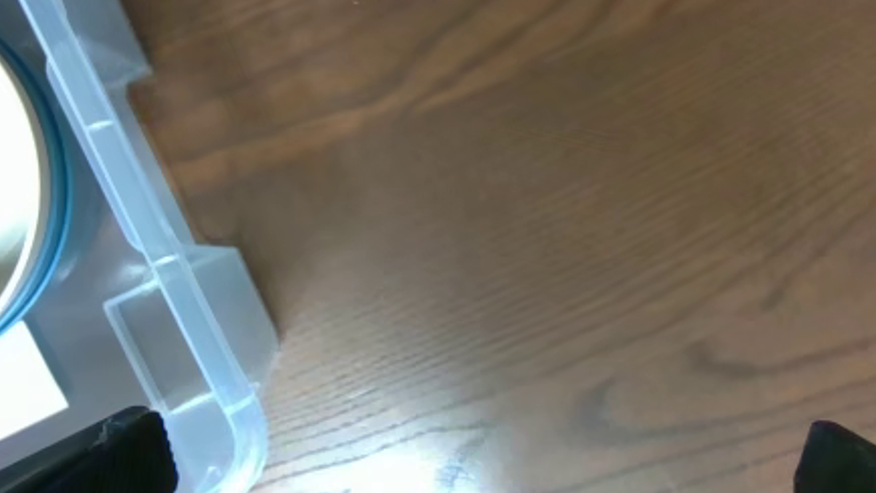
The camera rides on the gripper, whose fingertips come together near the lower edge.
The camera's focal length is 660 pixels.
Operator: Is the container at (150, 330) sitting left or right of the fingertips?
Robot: I'd say left.
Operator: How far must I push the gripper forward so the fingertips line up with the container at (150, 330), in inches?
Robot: I'd say 8.6 inches.
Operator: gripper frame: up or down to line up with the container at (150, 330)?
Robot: Shift down.
